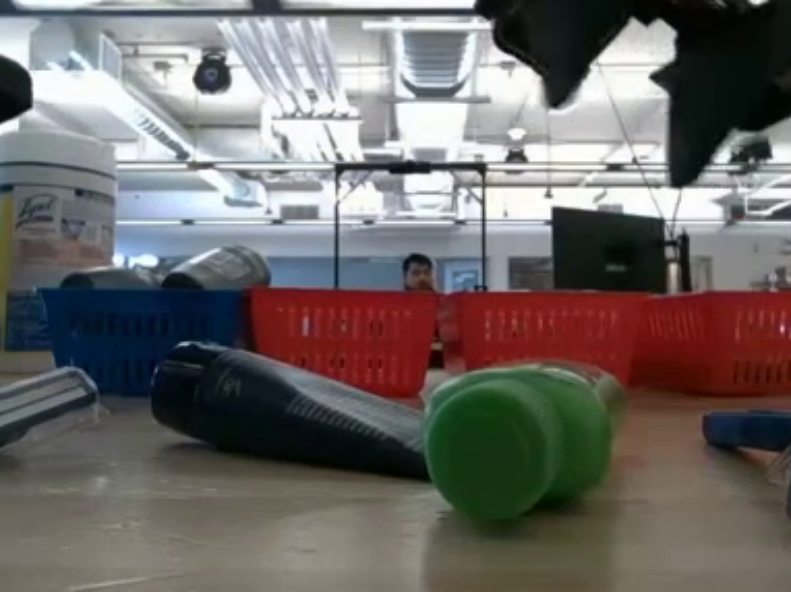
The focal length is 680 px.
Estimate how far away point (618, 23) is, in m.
0.29
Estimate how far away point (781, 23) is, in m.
0.22
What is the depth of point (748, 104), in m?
0.22
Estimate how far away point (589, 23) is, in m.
0.19
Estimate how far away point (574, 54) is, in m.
0.19
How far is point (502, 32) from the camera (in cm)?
29.6
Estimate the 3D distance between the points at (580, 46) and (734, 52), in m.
0.07
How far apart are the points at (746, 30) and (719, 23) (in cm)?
2.2
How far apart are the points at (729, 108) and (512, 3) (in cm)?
11.2
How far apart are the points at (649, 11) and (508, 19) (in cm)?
5.8
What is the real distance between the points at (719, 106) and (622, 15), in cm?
8.9
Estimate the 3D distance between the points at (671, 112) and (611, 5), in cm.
7.1
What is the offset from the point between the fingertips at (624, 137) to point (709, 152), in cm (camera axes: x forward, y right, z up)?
0.7, 2.9, -0.3
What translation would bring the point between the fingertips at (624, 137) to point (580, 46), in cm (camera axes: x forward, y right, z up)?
-1.3, -1.7, 2.4
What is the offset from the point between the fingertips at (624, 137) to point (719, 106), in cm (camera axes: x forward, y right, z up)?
1.0, 3.3, 1.2
